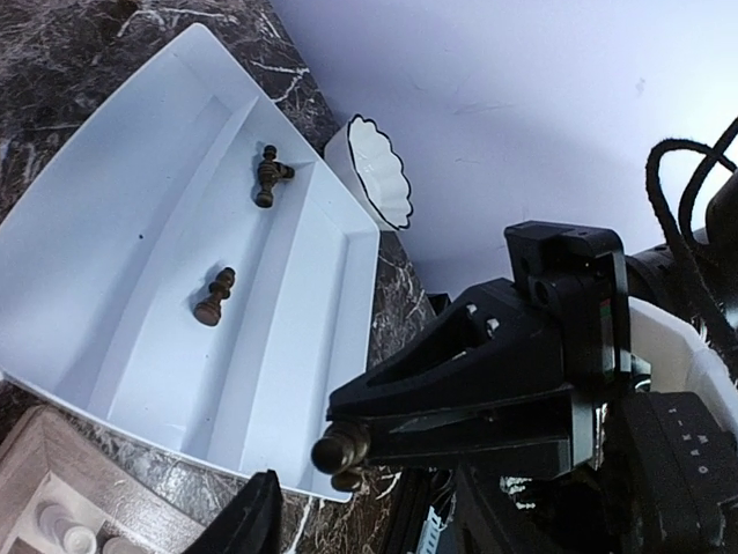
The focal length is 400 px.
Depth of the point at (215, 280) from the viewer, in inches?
The camera is 9.7 in from the point at (215, 280).
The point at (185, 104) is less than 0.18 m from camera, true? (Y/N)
N
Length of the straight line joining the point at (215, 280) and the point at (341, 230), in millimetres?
Straight line: 182 mm.
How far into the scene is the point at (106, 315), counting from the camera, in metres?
Close to 0.176 m.
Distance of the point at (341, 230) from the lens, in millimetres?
Estimated at 405 mm.
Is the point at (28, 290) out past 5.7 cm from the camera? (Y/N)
Y
